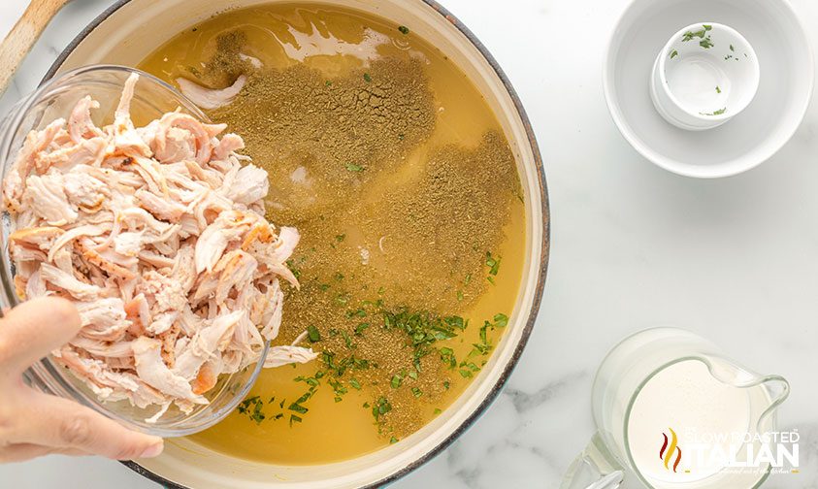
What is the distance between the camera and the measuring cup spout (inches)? It's about 23.5 in away.
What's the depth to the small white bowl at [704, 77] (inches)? That's 25.7 in.
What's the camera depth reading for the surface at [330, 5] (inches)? Close to 25.0 in.
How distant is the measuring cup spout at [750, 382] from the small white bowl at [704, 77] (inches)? Approximately 7.1 in.
